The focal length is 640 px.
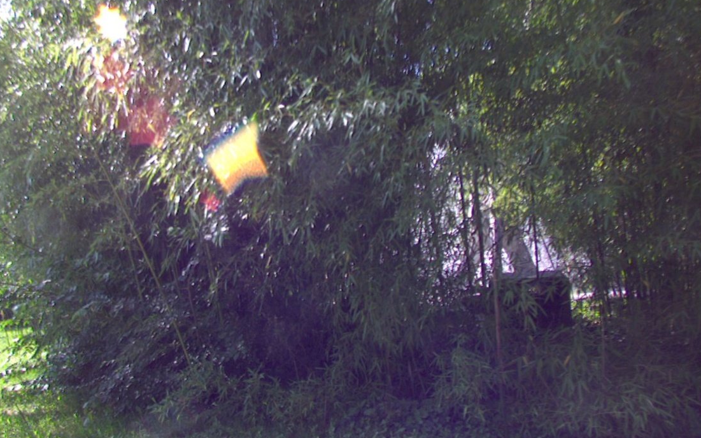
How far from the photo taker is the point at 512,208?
4.56 m

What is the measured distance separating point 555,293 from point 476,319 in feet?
3.28

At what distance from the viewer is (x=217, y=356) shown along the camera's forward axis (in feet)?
18.9

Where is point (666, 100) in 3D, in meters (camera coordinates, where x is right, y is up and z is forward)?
(2.27, 0.82, 5.04)

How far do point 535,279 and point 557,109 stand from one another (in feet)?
3.97

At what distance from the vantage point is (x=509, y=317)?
4.76 m

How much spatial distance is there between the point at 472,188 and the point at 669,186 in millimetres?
1441

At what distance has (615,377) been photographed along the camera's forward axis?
4.32 meters

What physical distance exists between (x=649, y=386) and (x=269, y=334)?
3355 millimetres

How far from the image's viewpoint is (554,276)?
200 inches

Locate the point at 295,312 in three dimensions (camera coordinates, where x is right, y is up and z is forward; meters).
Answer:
(-0.58, -0.96, 6.61)

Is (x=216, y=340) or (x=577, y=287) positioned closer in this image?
(x=577, y=287)

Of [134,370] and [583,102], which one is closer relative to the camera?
[583,102]

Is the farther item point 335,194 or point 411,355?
point 411,355

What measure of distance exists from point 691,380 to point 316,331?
12.0 ft

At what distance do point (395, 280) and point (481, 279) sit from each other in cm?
66

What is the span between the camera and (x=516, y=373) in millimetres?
4529

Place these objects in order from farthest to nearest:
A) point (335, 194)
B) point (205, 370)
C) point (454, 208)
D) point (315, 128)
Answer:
1. point (205, 370)
2. point (335, 194)
3. point (454, 208)
4. point (315, 128)

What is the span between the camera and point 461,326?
5104 mm

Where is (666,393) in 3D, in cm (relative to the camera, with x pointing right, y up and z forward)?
(204, -112, 435)

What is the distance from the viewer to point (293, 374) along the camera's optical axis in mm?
6357

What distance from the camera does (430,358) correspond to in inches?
211

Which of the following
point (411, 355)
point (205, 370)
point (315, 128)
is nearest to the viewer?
point (315, 128)
